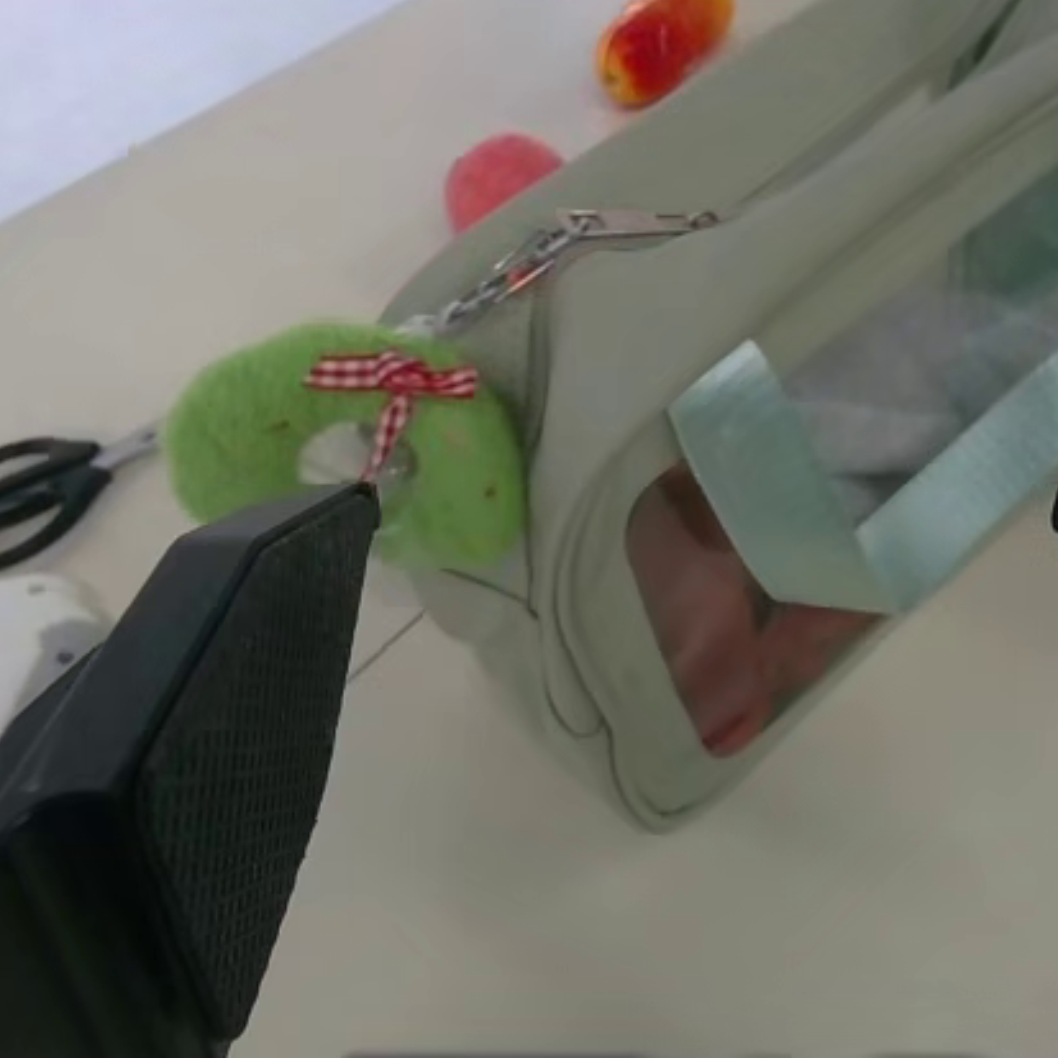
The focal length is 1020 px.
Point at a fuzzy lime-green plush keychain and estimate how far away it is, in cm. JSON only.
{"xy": [260, 416], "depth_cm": 19.2}
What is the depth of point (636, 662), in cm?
22.6
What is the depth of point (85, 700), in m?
0.06
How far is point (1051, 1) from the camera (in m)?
0.27
